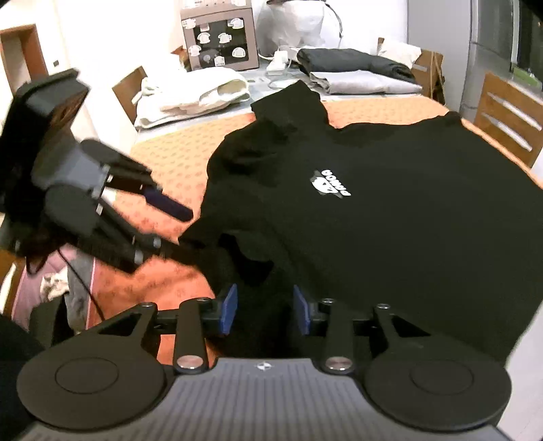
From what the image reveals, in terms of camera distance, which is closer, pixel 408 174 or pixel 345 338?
pixel 345 338

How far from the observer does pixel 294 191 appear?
294mm

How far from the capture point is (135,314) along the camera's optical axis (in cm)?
8.1

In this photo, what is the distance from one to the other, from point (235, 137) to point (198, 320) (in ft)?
0.88

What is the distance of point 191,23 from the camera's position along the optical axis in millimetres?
679

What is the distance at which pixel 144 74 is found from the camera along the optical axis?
80.7 cm

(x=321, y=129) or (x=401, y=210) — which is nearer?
(x=401, y=210)

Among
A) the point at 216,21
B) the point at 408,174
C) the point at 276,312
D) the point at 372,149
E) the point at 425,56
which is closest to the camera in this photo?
the point at 276,312

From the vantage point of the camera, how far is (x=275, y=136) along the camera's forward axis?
1.128ft

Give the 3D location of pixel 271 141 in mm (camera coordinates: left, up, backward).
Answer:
(-9, 123, -338)

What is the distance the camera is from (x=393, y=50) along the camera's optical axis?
969 mm

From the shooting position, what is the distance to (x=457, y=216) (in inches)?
9.49

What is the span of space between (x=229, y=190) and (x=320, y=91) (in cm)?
47.8

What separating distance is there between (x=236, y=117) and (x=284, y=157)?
0.749 feet

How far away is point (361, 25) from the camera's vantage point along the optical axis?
38.79 inches

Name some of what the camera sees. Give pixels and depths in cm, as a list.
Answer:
- cardboard box [221,37]: 75.4 cm
- T-shirt [407,237]: 23.1 cm
- white garment [193,95]: 49.2 cm

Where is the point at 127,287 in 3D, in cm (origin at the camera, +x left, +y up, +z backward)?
(14.5, -6.1, -23.3)

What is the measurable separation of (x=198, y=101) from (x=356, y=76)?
0.43 meters
